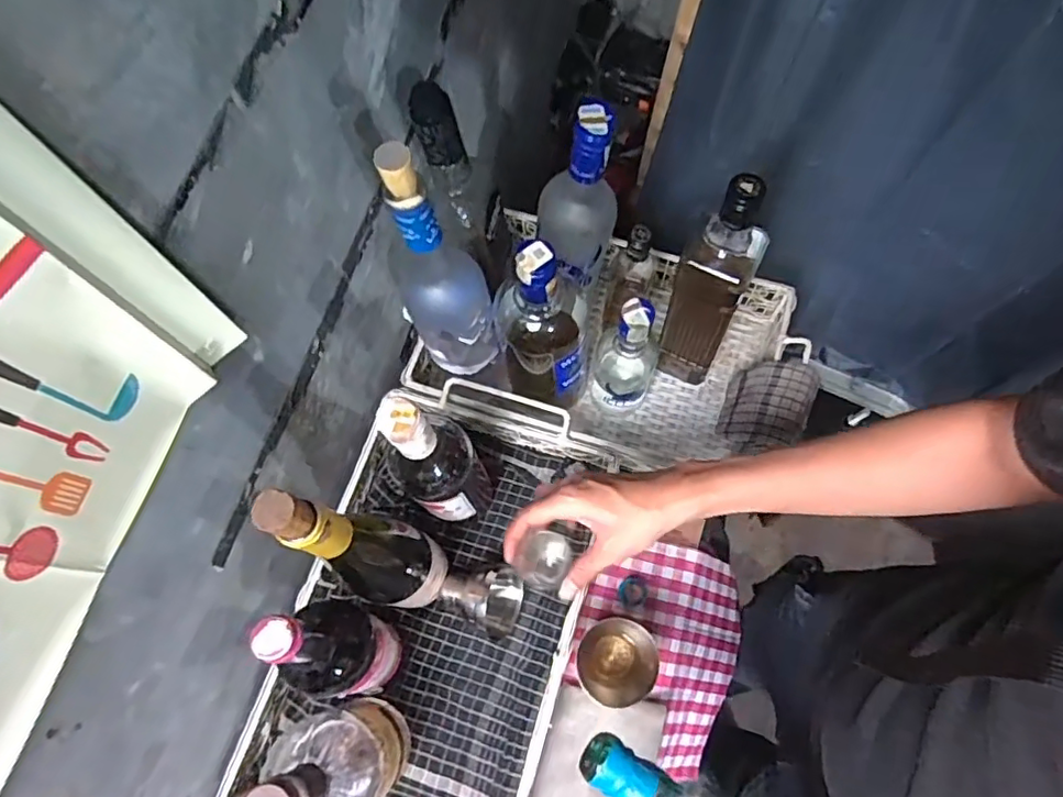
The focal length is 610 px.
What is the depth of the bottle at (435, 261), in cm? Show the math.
Edges: (408, 148), (459, 376)
Real span ≈ 19.7 cm
Apparent span = √((459 − 408)² + (376 − 148)²) = 234 px
Distance from the camera = focal length × real span ÷ apparent span = 610 × 19.7 ÷ 234 = 51.4 cm
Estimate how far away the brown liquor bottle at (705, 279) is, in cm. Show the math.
Edges: (761, 177), (666, 374)
Real span ≈ 21.8 cm
Apparent span = √((761 − 666)² + (374 − 177)²) = 219 px
Distance from the camera = focal length × real span ÷ apparent span = 610 × 21.8 ÷ 219 = 60.7 cm
